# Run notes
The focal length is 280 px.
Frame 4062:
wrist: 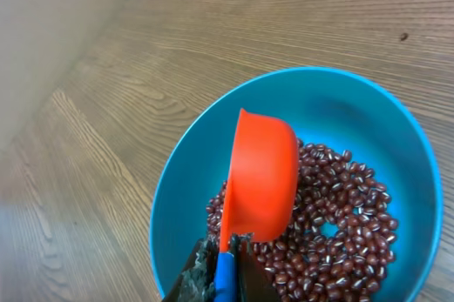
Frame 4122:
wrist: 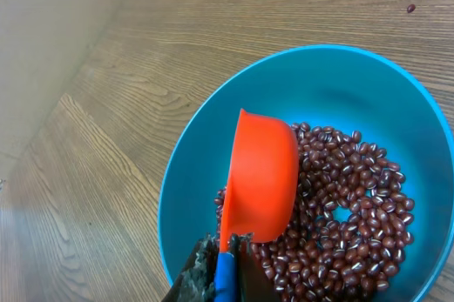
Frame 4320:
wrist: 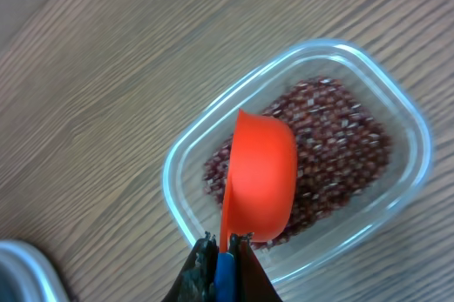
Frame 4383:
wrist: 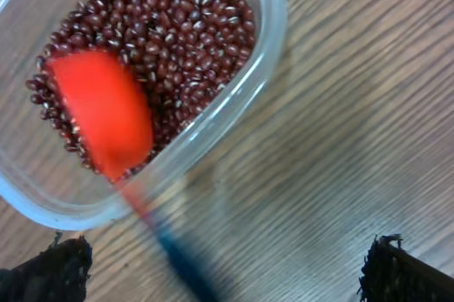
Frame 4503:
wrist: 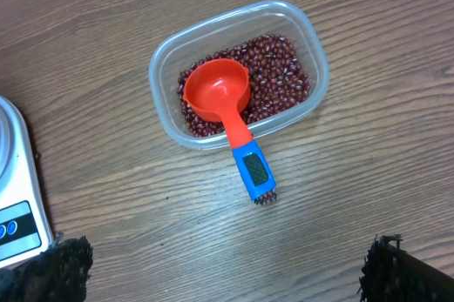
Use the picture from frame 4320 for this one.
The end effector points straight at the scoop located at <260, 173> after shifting 1.1 centimeters to the right and 1.6 centimeters up.
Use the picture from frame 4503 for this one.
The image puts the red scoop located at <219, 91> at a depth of 29.9 centimeters.
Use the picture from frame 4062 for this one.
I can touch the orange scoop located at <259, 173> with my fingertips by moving 1.1 centimeters to the right, 1.6 centimeters up and 2.7 centimeters forward.
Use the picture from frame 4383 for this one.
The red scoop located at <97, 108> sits 10.3 centimeters from the gripper's fingertips.
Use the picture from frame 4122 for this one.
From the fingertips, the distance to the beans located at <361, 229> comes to 10.4 centimeters.
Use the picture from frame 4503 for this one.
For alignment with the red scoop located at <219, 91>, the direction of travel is left.
